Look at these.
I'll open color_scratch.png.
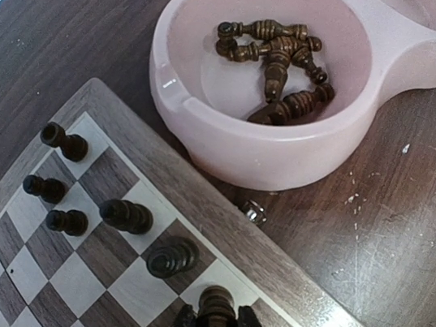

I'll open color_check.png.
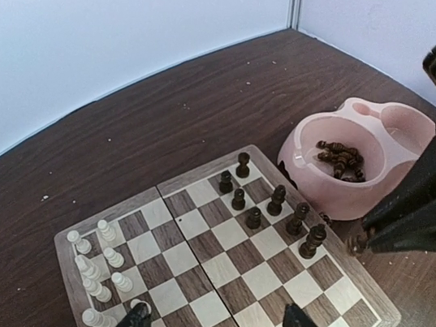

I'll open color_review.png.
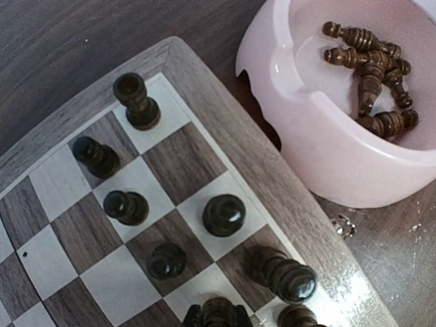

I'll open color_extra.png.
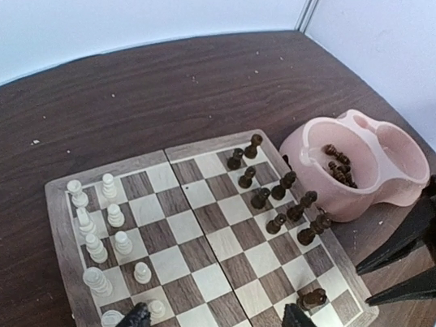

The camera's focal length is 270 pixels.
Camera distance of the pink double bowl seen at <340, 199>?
about 31.5 cm
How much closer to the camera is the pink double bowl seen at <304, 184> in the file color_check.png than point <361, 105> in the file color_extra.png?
23.7 cm
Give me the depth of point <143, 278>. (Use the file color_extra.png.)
about 21.5 cm
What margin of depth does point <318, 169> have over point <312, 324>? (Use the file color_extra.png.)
about 24.7 cm
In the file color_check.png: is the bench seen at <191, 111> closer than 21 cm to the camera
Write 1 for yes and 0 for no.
0
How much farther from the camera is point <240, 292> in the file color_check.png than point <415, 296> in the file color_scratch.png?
9.9 cm
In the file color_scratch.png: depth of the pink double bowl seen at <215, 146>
about 14.1 cm
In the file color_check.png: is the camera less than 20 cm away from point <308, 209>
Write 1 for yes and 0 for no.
0
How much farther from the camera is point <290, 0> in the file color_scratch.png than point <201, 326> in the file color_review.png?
9.2 cm
